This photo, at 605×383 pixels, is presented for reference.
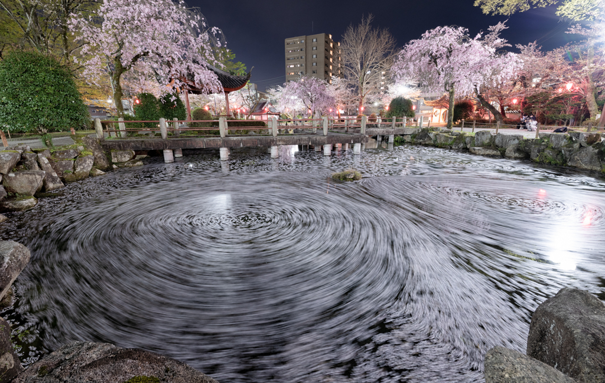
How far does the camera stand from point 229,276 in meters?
4.69

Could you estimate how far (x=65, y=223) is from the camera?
6773mm

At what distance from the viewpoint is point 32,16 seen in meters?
13.6

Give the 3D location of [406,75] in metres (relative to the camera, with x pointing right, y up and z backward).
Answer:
(9.37, 10.46, -24.34)

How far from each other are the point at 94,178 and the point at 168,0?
10.8 m

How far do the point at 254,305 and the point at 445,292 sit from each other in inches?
116

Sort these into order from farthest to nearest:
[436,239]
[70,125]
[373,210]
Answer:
[70,125] → [373,210] → [436,239]

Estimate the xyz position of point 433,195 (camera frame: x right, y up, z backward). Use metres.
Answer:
(4.44, -0.14, -9.15)

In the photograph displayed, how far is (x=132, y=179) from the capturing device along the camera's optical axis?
37.3ft

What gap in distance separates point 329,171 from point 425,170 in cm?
460

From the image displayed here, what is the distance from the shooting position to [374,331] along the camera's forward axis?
3514mm

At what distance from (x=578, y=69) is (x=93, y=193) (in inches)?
1367

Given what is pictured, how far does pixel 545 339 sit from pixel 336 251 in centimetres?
350

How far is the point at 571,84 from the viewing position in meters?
19.3

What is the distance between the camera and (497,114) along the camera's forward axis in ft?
83.9

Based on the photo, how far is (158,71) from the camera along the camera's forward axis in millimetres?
16203

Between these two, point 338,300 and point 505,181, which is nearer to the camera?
point 338,300

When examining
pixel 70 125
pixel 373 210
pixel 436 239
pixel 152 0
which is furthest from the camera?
pixel 152 0

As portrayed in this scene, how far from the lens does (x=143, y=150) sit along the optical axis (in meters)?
15.6

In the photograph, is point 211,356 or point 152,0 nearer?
point 211,356

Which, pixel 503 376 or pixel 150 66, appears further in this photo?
pixel 150 66

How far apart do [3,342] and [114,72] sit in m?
19.0

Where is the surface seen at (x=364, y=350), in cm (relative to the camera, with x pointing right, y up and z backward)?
(74, -191, -323)
